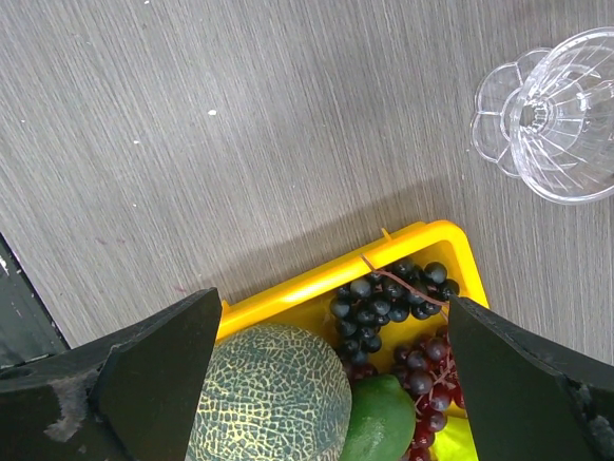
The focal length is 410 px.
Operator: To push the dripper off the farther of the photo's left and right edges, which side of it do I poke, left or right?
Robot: right
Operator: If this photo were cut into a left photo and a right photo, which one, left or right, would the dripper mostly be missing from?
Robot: left
